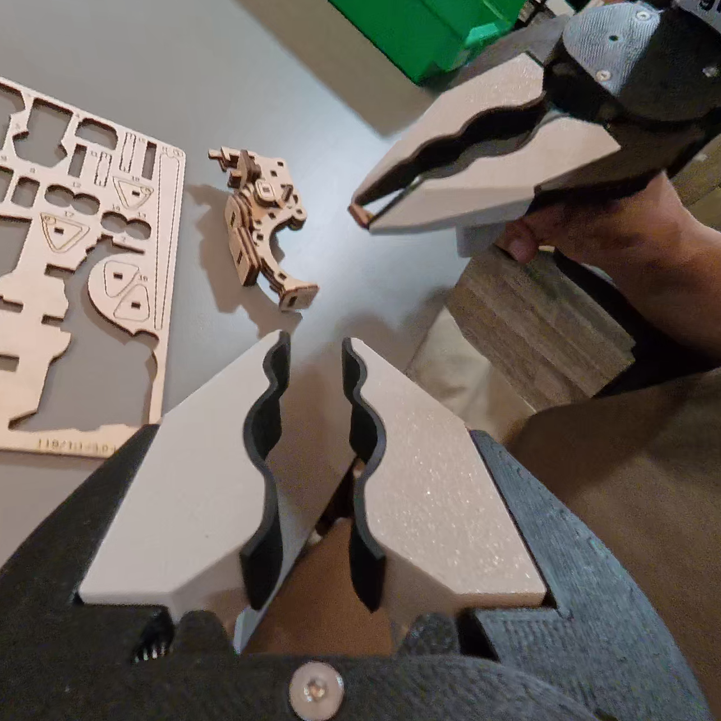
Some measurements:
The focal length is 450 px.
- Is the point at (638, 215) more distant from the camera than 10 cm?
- yes
